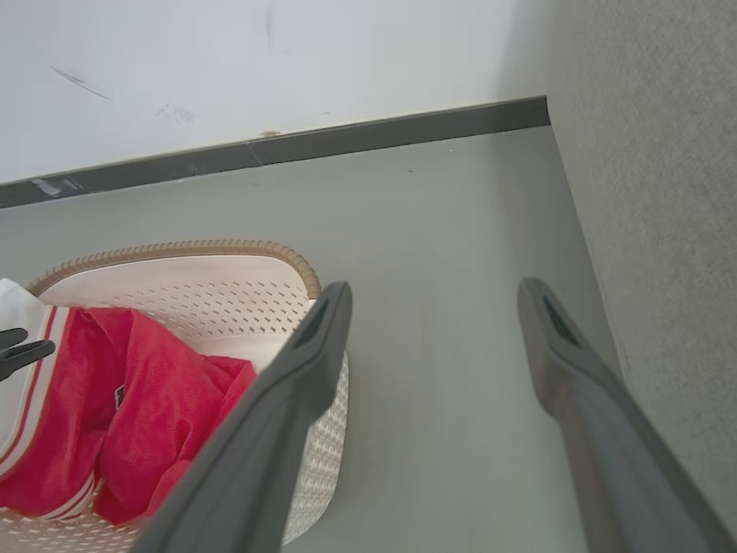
* **measured distance the dark baseboard at x=294, y=148 to the basket at x=209, y=251 (centimeters):** 27.4
* **closest to lens, the spot at x=730, y=391 or the spot at x=181, y=167:** spot at x=730, y=391
* **sensor-to-basket at x=209, y=251 distance (centimeters):** 34.6
* **the spot at x=332, y=260 vs the dark baseboard at x=294, y=148 closest:** spot at x=332, y=260
* **distance from camera to the spot at x=255, y=474 (centimeters):** 6.4
